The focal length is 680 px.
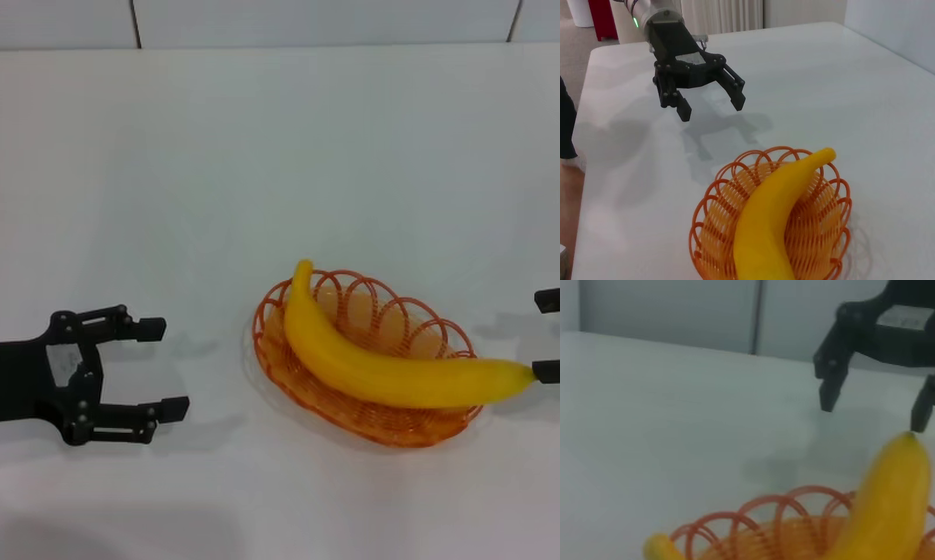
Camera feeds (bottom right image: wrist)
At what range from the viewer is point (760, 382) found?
749 mm

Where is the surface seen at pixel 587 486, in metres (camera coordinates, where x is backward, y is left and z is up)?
(-0.480, 0.114, -0.048)

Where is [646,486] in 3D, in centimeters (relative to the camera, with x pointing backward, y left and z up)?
(-48.8, 7.3, -4.8)

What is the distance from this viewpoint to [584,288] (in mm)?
965

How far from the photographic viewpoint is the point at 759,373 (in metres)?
0.782

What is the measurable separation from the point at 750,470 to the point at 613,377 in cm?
26.1

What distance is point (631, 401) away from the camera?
0.658 meters

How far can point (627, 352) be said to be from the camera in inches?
32.83

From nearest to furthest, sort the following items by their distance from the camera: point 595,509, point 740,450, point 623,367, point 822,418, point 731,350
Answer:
point 595,509 < point 740,450 < point 822,418 < point 623,367 < point 731,350

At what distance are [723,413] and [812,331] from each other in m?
0.302

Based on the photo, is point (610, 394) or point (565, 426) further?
point (610, 394)

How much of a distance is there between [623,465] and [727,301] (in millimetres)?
451

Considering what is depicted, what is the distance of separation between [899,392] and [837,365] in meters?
0.270

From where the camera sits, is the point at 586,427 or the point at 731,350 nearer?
the point at 586,427

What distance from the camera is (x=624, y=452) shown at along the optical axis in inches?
21.29

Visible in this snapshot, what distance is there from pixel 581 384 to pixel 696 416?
0.143m

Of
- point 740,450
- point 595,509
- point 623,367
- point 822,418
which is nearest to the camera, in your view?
point 595,509

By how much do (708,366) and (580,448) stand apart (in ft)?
0.914

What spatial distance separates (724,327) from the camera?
0.932 meters

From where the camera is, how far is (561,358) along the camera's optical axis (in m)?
0.781

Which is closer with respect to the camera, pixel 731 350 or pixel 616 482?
pixel 616 482

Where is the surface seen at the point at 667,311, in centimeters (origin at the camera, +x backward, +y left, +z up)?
(-94.6, 11.2, 15.1)

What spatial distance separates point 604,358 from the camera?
79.4cm
